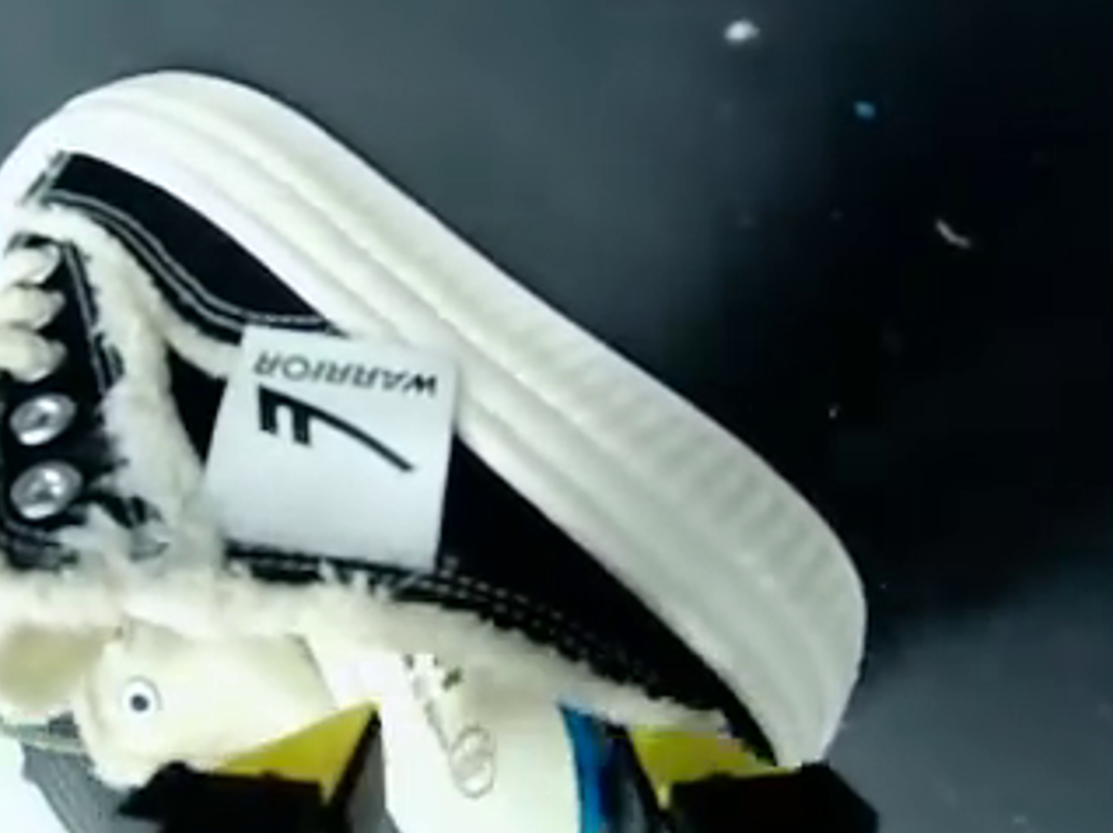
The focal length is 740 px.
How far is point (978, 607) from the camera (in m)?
0.10
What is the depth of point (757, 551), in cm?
11.2
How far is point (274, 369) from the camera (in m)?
0.12
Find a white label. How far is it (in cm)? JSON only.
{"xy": [334, 442], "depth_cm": 11.0}
